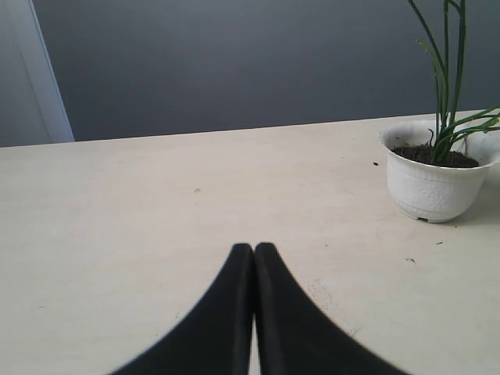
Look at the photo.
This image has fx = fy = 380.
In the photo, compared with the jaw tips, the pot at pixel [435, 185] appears higher.
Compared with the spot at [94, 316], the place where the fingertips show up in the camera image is higher.
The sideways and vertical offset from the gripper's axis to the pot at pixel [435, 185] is 20.1cm to the right and 9.2cm down.
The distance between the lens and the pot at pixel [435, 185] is 42.1cm.
